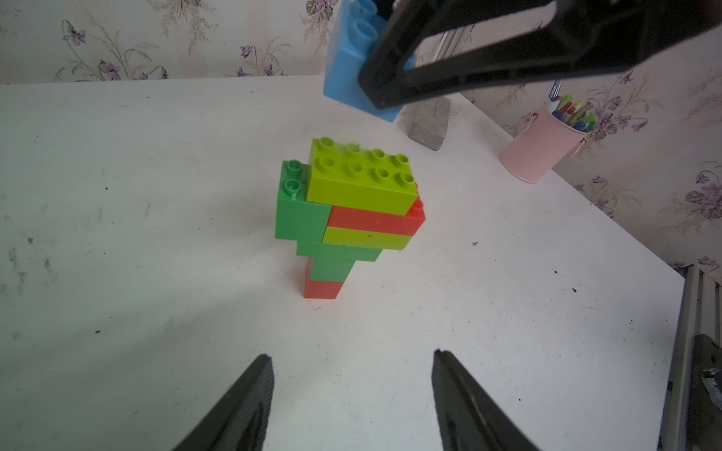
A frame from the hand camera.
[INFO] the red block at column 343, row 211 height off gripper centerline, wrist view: Up 3.2 centimetres.
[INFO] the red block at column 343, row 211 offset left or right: Left 0.8 centimetres.
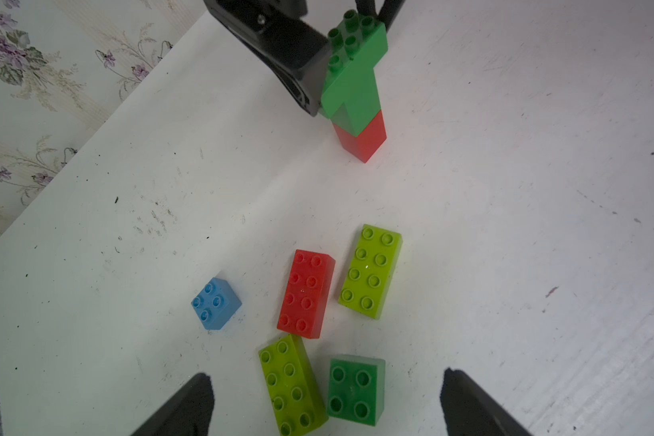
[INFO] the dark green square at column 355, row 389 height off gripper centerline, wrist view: Down 7.0 centimetres.
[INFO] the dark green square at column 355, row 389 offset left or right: Right 1.6 centimetres.
